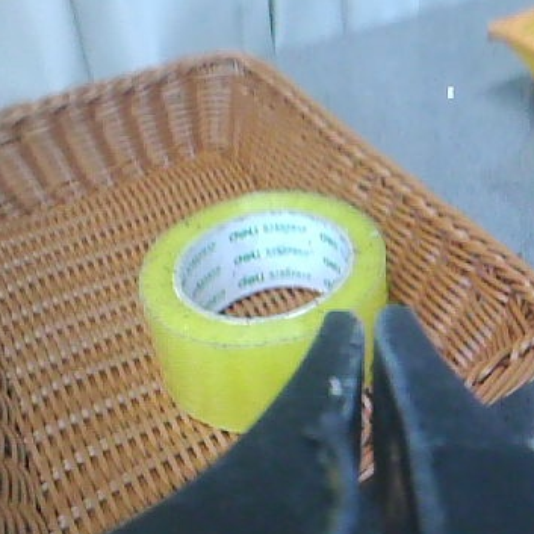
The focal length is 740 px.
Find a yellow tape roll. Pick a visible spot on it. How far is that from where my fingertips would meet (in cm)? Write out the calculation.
Where the fingertips would meet: pixel (360, 398), depth ≈ 11.6 cm
Yellow tape roll: pixel (226, 366), depth ≈ 29.1 cm
Ahead = object depth - fingertip depth = 29.1 - 11.6 = 17.5 cm
Right of the fingertips ≈ -5.3 cm
Down from the fingertips ≈ 3.7 cm
Straight-line distance = sqrt(ahead^2 + right^2 + down^2) = sqrt(17.5^2 + (-5.3)^2 + 3.7^2) = 18.7 cm
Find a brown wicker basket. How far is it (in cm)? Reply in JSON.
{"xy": [34, 427], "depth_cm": 32.7}
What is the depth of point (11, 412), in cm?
33.1
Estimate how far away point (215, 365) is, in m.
0.292
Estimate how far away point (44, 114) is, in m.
0.461
